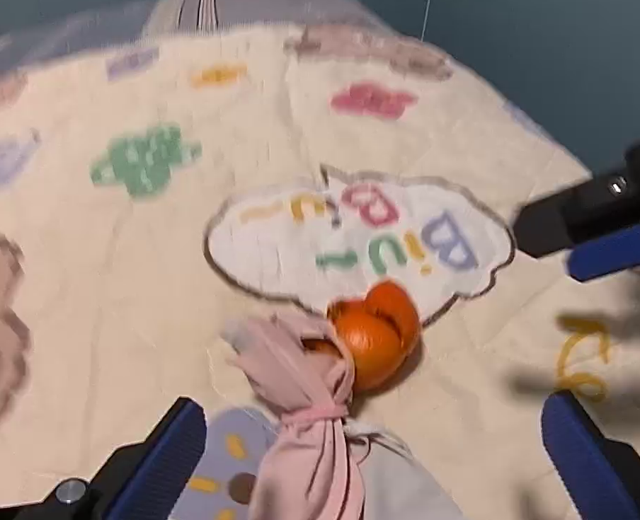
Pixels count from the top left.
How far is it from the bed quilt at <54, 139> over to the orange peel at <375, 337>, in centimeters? Around 38.1 centimeters.
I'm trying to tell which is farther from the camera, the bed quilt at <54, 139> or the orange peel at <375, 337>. The bed quilt, I'd say.
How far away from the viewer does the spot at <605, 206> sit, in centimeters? Around 10.7 centimeters.
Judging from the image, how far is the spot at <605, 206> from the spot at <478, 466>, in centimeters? About 12.3 centimeters, straight-line.
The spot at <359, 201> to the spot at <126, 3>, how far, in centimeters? roughly 144.6 centimeters
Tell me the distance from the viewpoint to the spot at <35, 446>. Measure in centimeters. Approximately 16.8 centimeters.
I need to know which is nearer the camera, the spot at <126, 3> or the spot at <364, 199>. I'd say the spot at <364, 199>.
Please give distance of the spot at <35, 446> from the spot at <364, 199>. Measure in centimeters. It's about 25.8 centimeters.
